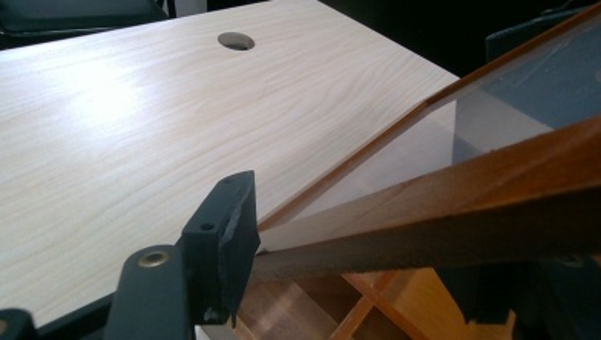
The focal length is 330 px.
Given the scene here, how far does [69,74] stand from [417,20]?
87.3cm

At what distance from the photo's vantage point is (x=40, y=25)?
31.77 inches

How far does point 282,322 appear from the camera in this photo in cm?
21.2

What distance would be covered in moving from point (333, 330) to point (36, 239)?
0.665ft

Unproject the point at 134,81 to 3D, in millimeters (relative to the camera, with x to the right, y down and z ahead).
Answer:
(-173, -92, 350)

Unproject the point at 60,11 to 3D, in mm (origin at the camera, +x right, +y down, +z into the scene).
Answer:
(-603, -399, 848)

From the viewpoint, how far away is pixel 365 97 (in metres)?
0.425

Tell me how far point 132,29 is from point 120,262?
322mm

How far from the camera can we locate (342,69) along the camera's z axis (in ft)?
1.517

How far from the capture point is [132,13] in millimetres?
918

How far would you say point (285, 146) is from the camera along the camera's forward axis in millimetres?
330

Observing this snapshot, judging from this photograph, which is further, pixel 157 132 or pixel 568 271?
pixel 157 132

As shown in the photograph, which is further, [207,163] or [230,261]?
[207,163]

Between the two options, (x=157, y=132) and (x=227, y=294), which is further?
(x=157, y=132)

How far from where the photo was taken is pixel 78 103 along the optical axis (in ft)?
1.019

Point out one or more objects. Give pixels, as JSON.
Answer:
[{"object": "glazed lid", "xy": [472, 181]}]

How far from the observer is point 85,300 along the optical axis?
19.9cm

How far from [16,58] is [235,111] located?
0.220 meters
